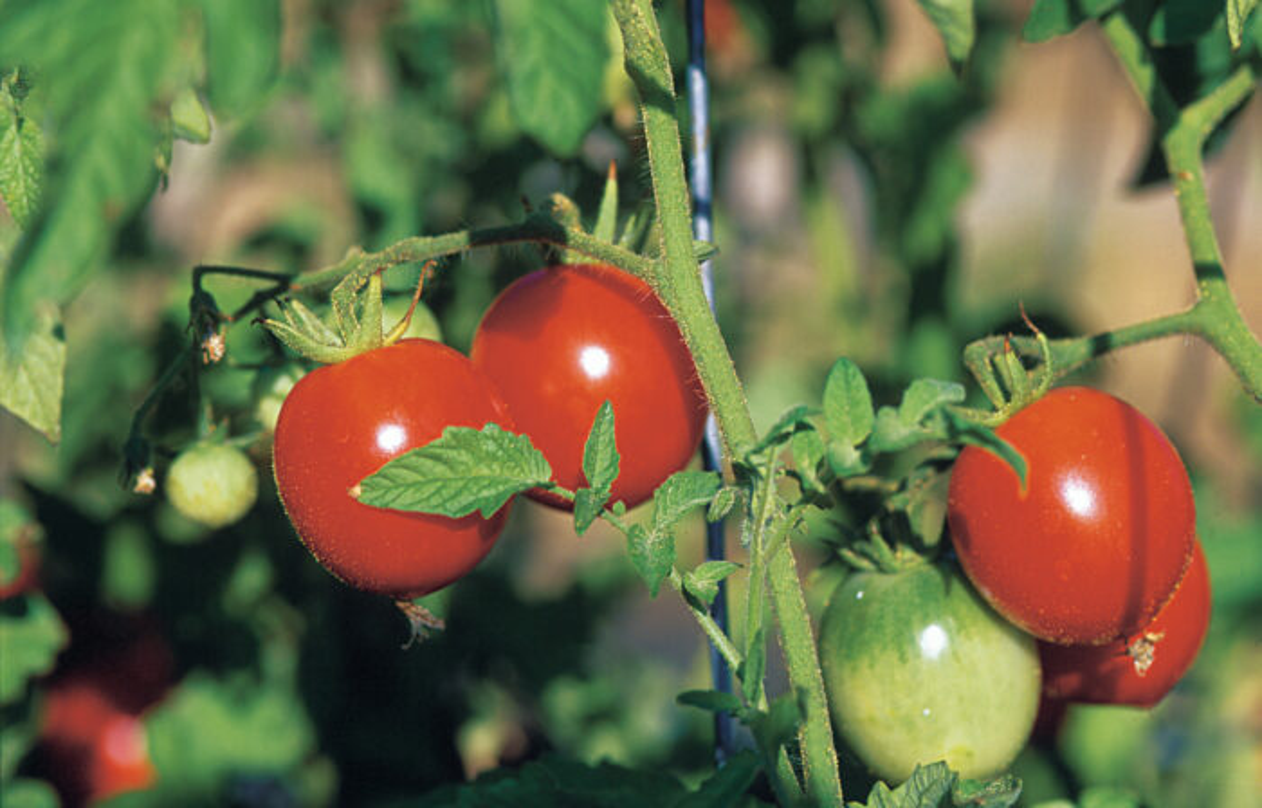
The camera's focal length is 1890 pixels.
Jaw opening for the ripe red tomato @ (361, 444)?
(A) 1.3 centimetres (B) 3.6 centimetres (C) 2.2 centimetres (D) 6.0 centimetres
(D) 6.0 centimetres
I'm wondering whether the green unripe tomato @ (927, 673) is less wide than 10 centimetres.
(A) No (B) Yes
(B) Yes
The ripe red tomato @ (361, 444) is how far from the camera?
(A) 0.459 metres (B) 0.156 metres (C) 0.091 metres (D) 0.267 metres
(A) 0.459 metres
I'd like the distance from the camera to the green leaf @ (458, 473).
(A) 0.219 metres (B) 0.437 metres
(B) 0.437 metres
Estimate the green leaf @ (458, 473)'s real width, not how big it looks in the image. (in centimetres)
2.1 centimetres
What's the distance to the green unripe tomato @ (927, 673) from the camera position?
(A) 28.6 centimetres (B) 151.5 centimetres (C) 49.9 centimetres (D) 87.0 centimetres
(C) 49.9 centimetres
